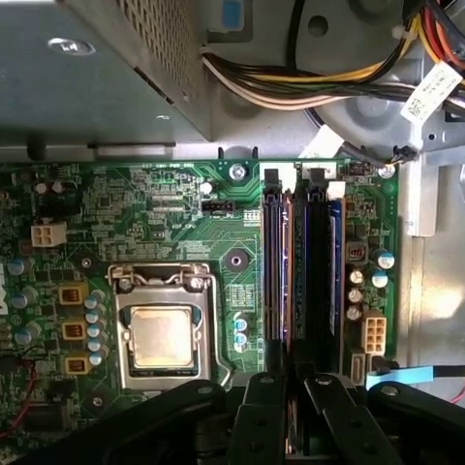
Suppose the square silver processor socket gets nudged to the right in the picture; would it end up more centred?
yes
Which side of the frame, right or left, holds the motherboard at (108, 285)?
left
Swinging the camera right or left would put the square silver processor socket closer to the centre of view. Which is it?
left
The motherboard at (108, 285) should sit in the middle of the final image. Trimming is not allowed, only adding canvas: which side, left or right?
left
